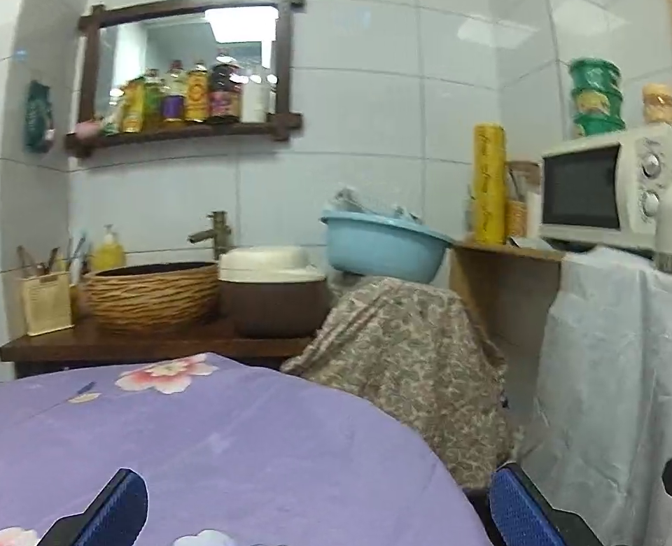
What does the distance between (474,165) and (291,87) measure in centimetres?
61.8

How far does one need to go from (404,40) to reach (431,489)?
141.0cm

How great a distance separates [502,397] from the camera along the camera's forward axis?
1.029 metres

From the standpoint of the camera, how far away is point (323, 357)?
90.0 cm

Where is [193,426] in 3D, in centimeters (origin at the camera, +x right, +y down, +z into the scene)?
(-16.6, 17.5, 45.7)

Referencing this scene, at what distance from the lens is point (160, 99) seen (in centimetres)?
117.5

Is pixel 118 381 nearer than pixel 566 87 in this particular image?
Yes

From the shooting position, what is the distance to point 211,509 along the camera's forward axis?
31.2cm

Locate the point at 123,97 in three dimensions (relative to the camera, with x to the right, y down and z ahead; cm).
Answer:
(-64.5, -57.7, 115.4)

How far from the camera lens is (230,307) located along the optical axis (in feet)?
2.942

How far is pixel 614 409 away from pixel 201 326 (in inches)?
35.11

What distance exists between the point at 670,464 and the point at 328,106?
1.350 metres

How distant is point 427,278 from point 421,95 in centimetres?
69.4

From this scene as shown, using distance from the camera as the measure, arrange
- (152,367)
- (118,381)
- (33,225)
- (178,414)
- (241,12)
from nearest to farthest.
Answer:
(178,414) → (118,381) → (152,367) → (33,225) → (241,12)

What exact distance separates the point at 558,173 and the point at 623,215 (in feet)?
0.907

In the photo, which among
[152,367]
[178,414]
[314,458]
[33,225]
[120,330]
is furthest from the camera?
[33,225]

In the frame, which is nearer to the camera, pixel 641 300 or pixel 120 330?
pixel 641 300

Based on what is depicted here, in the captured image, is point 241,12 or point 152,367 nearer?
point 152,367

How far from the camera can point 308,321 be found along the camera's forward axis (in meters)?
0.906

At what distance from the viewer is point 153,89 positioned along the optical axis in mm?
1167

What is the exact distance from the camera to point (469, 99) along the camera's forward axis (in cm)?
137.0

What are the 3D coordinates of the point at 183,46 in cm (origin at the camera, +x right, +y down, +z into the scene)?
(-49.5, -79.1, 125.3)

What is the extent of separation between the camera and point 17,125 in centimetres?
88.9
